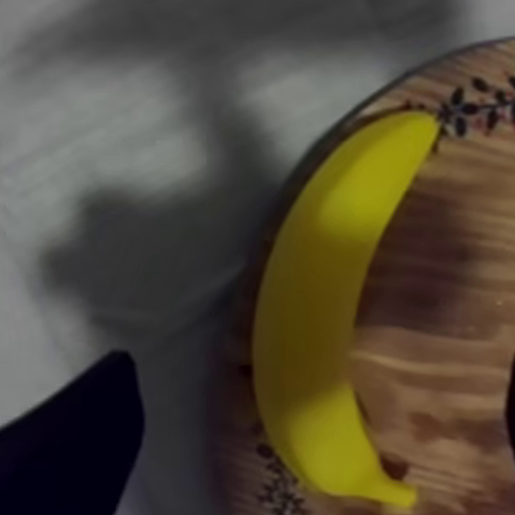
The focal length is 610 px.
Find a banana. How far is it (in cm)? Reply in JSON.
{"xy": [344, 208], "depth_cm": 18.6}
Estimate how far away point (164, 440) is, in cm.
21.9
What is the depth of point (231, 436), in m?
0.214
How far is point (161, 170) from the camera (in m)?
0.216
